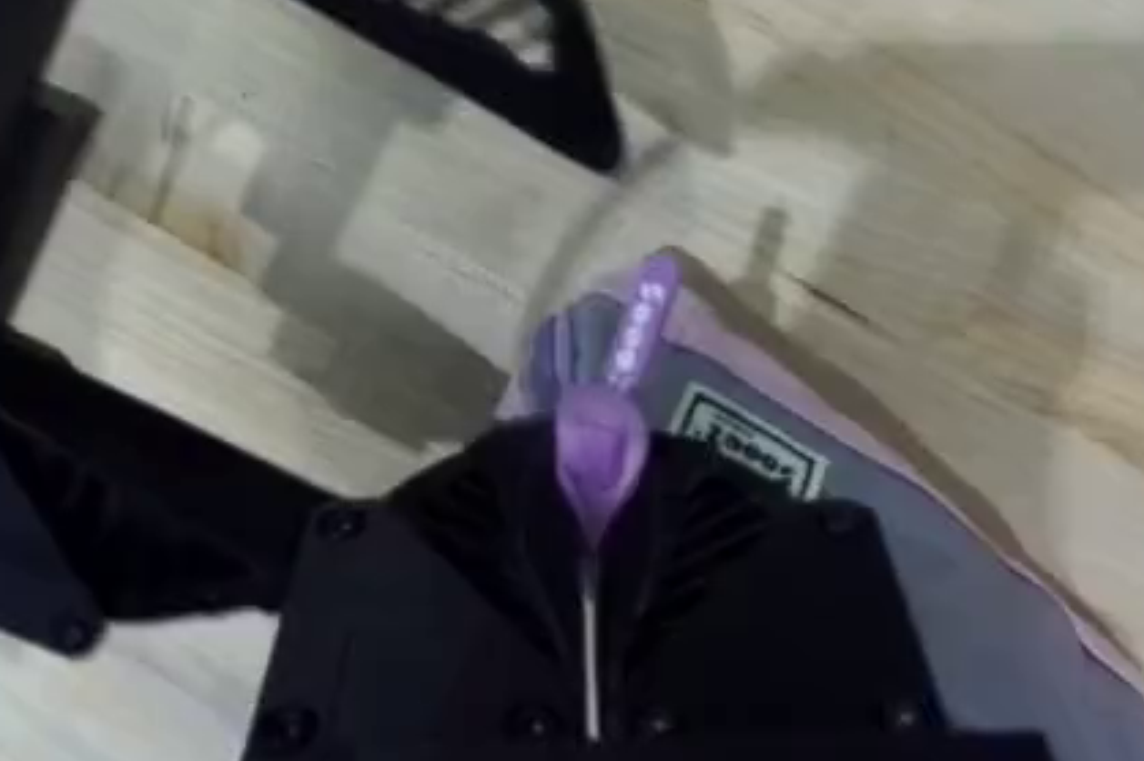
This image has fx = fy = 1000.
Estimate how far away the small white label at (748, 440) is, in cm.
23.3
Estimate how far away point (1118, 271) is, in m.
0.282
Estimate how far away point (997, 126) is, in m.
0.282
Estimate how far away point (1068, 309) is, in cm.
28.7
